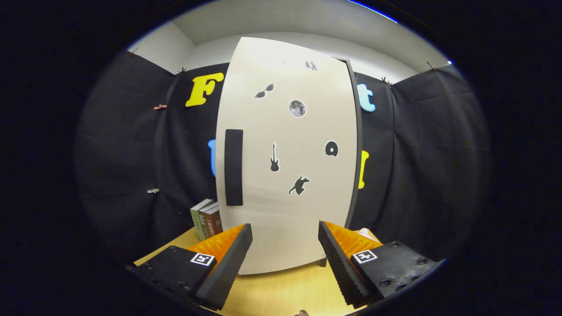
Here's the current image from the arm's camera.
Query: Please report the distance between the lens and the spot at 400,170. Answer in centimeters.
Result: 79.9
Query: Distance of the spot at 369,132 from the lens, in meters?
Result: 0.835
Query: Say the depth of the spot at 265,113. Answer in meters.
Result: 0.265
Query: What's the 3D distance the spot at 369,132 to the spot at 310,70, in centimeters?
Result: 74.8
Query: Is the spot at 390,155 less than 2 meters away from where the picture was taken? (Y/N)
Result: Y
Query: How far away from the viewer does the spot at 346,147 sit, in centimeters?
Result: 34.7
